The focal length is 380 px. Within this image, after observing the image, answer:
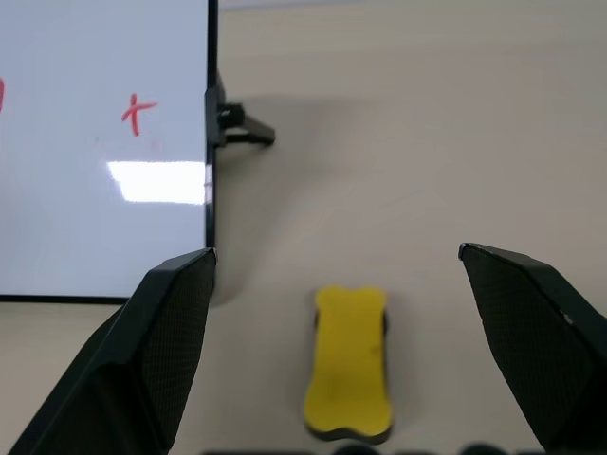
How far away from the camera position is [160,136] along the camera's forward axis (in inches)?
8.60

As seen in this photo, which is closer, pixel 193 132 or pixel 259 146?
pixel 193 132

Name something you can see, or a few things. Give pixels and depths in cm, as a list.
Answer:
- eraser [348, 362]: 19.3 cm
- small black knob [239, 121]: 22.2 cm

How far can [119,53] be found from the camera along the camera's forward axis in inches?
8.69

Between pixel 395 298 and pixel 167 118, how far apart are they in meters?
0.172

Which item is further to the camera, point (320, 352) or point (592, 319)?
point (320, 352)

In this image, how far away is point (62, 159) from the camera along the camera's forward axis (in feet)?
0.740

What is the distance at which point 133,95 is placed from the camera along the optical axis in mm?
220

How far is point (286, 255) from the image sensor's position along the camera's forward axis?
254mm

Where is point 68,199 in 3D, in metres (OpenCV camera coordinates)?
(-0.140, -0.017, 0.226)

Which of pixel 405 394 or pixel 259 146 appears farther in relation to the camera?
pixel 259 146

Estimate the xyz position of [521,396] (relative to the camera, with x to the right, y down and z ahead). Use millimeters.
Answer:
(45, 35, 76)

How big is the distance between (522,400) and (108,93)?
245mm

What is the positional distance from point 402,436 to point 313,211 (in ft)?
0.489

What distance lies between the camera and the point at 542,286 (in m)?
0.070

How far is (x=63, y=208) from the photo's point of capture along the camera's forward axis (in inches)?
8.93

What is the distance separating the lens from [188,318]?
0.263 ft

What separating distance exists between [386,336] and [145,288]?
168 millimetres
